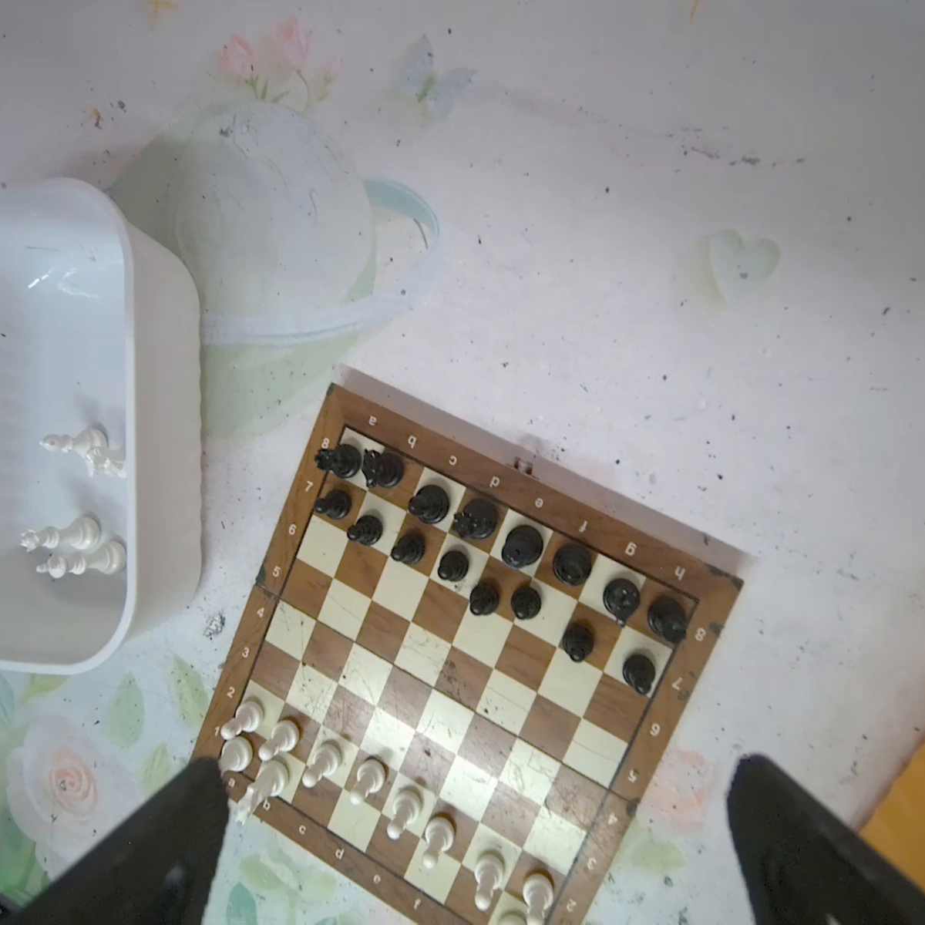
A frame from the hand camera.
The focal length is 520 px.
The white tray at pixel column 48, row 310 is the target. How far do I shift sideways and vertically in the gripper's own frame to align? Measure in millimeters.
284 millimeters to the left, then 31 millimeters up
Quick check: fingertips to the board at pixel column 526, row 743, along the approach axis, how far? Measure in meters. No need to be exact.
around 0.13 meters
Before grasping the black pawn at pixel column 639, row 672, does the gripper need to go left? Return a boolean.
false
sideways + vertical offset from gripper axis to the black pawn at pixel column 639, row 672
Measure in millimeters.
82 millimeters to the right, then 104 millimeters down
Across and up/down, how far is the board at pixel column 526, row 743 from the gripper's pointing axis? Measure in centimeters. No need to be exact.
3 centimeters to the right, then 15 centimeters down
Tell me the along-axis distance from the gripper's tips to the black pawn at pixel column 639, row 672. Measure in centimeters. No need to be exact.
around 13 centimeters
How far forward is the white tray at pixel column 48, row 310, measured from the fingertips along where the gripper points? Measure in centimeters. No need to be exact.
around 30 centimeters
